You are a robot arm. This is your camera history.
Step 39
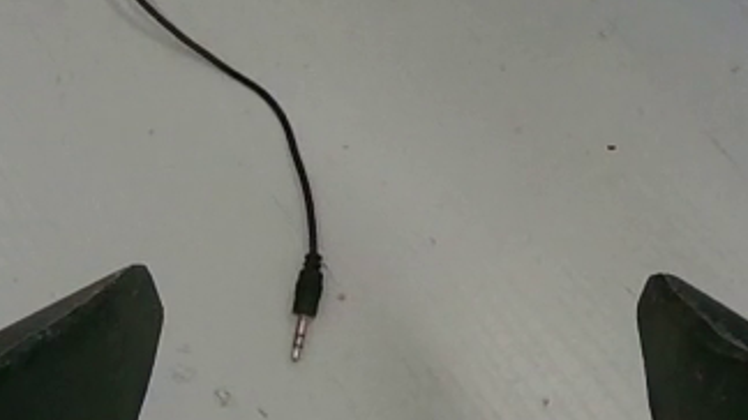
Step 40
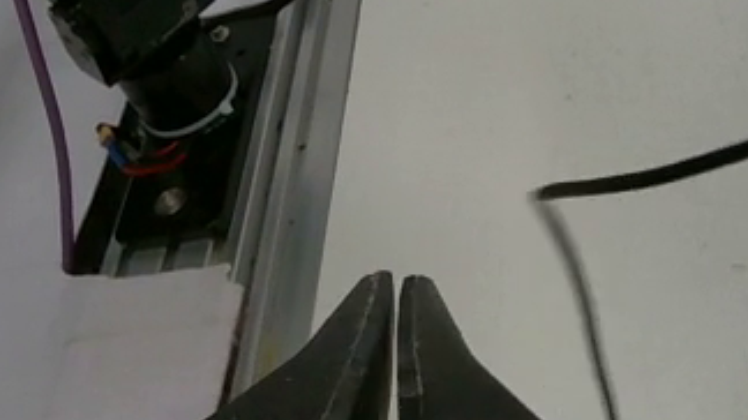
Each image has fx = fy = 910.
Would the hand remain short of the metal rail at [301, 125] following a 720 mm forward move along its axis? No.
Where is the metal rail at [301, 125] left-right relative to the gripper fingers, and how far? Maybe 77 mm left.
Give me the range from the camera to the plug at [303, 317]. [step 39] 288 mm or so.
